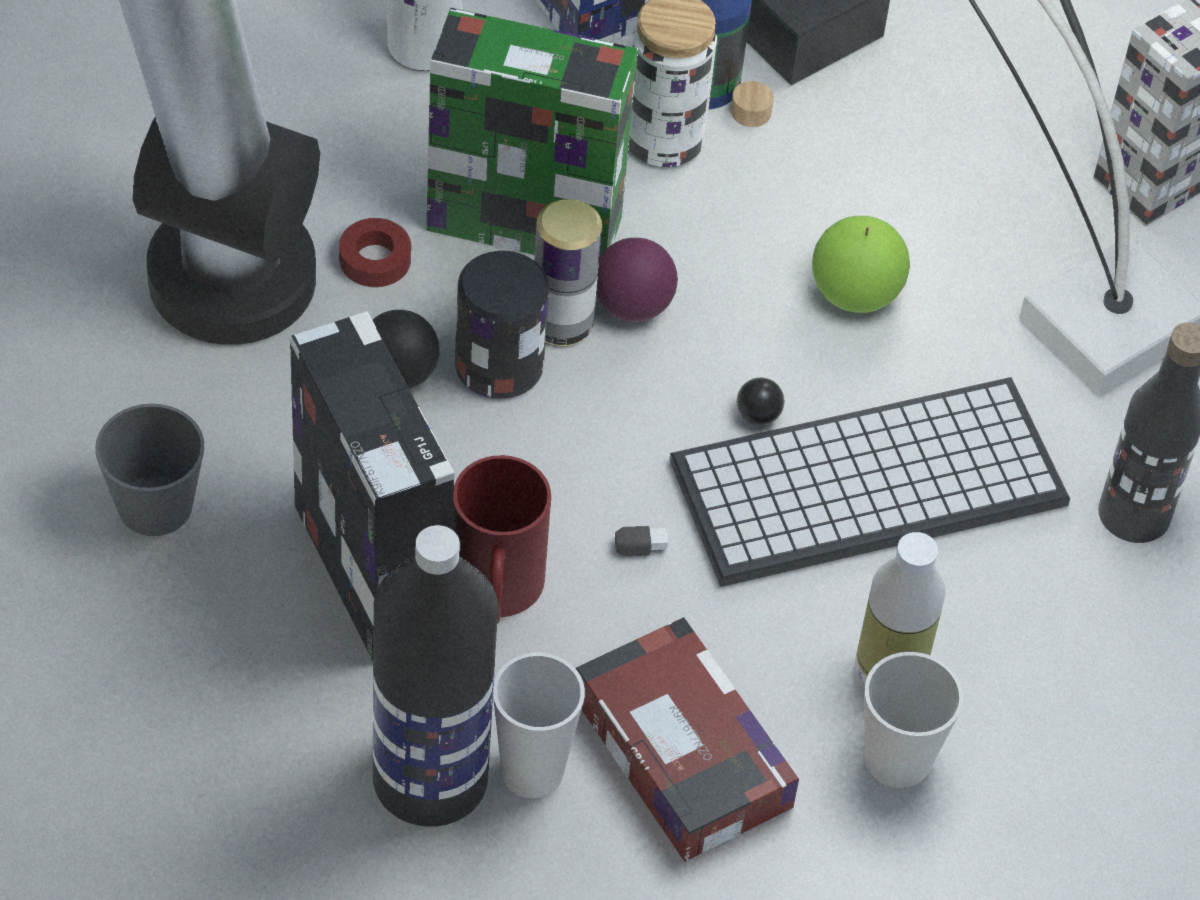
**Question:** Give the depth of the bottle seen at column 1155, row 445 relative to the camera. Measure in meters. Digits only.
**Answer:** 2.60

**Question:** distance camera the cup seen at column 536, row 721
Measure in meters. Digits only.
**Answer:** 2.53

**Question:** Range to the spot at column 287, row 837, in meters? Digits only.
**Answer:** 2.50

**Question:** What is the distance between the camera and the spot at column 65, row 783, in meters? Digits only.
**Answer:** 2.52

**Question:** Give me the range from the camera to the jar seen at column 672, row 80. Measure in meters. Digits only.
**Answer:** 2.82

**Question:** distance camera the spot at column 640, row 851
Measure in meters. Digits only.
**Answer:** 2.51

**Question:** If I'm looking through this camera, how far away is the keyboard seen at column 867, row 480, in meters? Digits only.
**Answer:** 2.71

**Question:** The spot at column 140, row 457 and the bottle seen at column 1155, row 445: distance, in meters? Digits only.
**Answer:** 0.80

